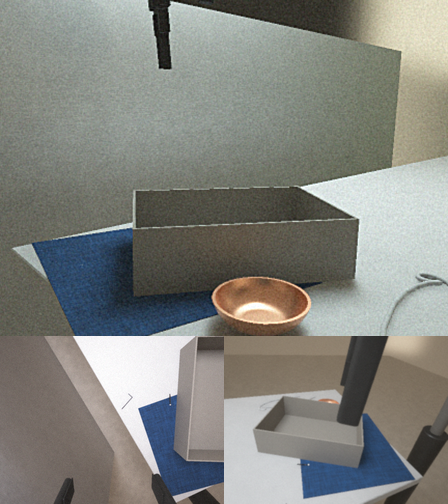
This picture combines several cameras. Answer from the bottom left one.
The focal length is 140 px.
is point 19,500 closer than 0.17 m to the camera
no
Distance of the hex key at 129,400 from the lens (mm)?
The camera is 401 mm from the hex key at 129,400.
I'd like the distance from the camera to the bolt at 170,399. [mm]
Roughly 391 mm from the viewpoint.
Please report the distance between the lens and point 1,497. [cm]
It's roughly 26.1 cm from the lens.
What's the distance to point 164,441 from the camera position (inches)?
I'd estimate 16.2 in.
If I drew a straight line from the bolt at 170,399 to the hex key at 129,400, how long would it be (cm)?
Best guess: 11.6 cm.
